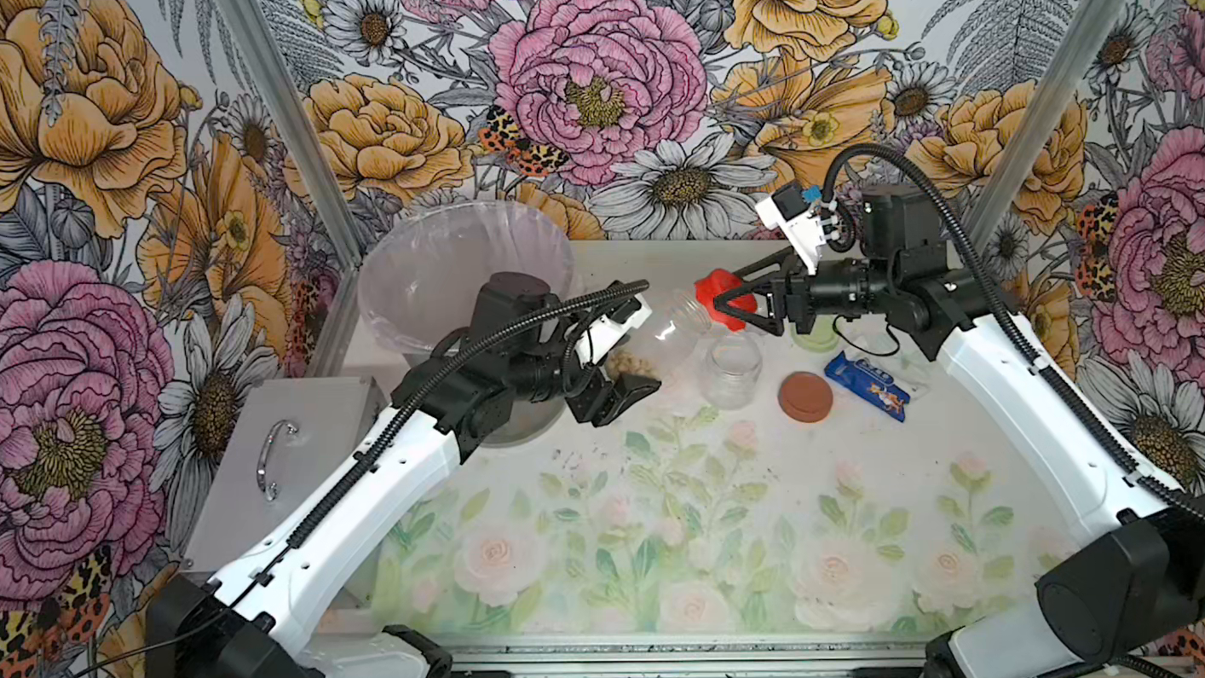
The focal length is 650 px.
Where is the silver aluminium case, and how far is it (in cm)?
(280, 431), 77.7 cm
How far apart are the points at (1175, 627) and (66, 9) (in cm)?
109.6
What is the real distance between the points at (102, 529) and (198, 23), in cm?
62.2
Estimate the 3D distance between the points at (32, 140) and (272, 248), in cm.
40.6
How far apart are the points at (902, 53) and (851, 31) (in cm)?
9.4
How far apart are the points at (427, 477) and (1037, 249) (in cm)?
103.5
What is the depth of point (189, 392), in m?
0.819
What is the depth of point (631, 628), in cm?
81.4
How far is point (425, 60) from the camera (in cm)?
98.7
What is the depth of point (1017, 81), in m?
1.022
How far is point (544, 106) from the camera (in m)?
1.046
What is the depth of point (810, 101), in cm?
104.4
